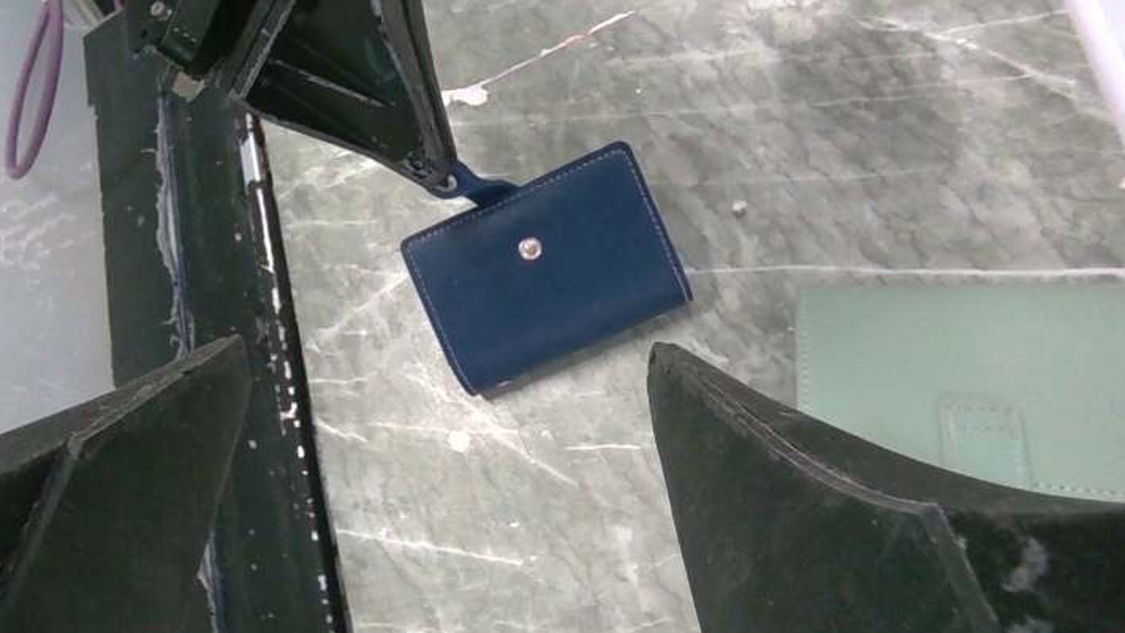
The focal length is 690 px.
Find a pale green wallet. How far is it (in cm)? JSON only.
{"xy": [972, 374], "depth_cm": 22.4}
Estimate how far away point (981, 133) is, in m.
0.268
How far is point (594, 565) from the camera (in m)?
0.278
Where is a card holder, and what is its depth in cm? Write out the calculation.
Location: (548, 268)
Edge pixels: (430, 322), (661, 218)
Apparent size = √((661 - 430)² + (322 - 218)²) = 253 px
Actual size ≈ 10.7 cm
Distance from the camera = focal length · actual size / apparent size = 690 · 10.7 / 253 = 29.2 cm
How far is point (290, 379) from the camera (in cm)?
35.6
